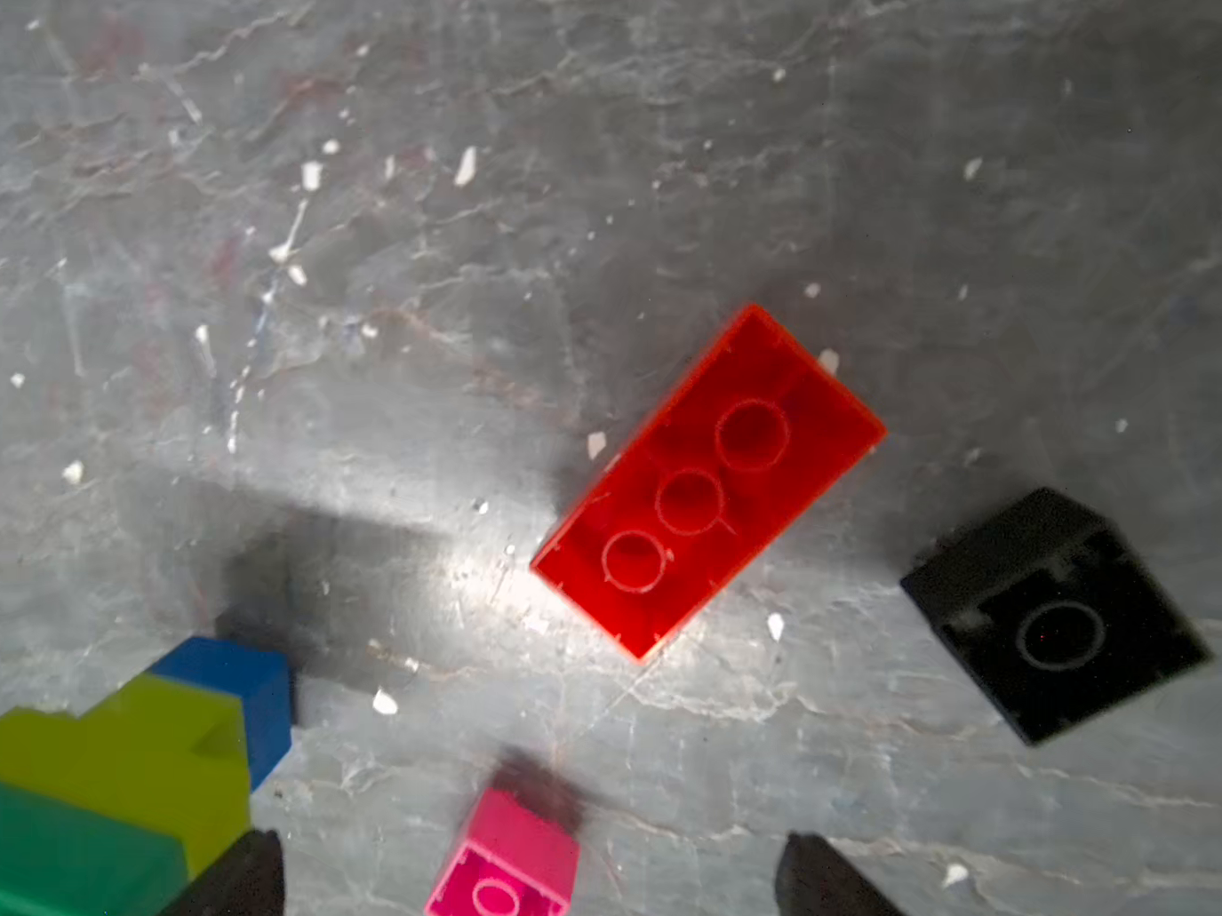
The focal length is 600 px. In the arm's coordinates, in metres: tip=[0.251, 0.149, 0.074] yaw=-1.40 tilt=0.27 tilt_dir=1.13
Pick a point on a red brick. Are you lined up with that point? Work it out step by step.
Red brick: at (707, 482)
Where the gripper would land: (602, 645)
Gap right in the image: about 0.022 m
Gap up in the image: about 0.048 m
Image right, in the arm's axes = (cos(yaw), sin(yaw)) = (cos(-1.40), sin(-1.40)) = (0.170, -0.985)
Image up, in the arm's axes = (-sin(yaw), cos(yaw)) = (0.985, 0.170)
Move = gap right * image right + gap up * image up = 0.022 * (0.170, -0.985) + 0.048 * (0.985, 0.170) = (0.051, -0.014) m
New position = tip + move = (0.251, 0.149) + (0.051, -0.014) = (0.302, 0.135) m
Length of the move = sqrt(0.051^2 + (-0.014)^2) = 0.053 m
Lined up (within 0.02 m)? 0.053 >= 0.02, so no
